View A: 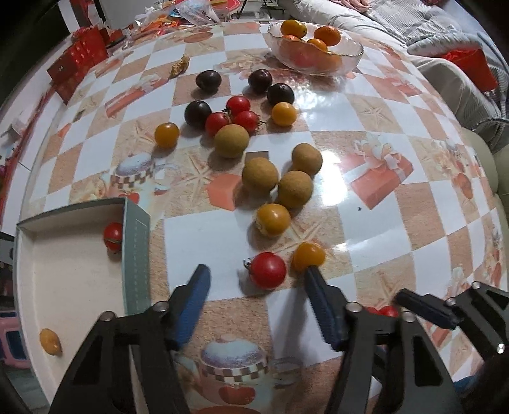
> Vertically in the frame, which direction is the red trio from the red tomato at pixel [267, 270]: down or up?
Up
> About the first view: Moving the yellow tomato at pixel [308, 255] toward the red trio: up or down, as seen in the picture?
Up
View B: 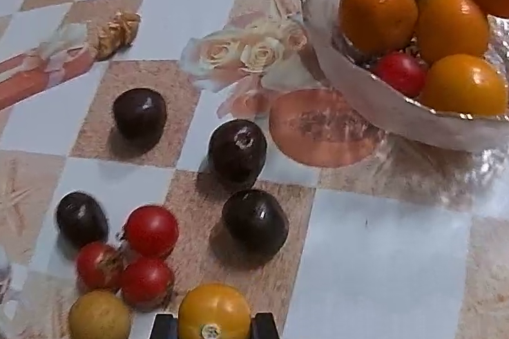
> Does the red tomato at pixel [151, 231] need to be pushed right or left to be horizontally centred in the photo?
Right
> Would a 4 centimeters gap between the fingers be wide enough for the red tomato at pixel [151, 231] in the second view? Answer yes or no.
Yes
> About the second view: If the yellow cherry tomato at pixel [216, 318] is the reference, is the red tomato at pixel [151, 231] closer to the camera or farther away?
Farther
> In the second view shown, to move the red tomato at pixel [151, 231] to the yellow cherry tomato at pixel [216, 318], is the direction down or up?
Down
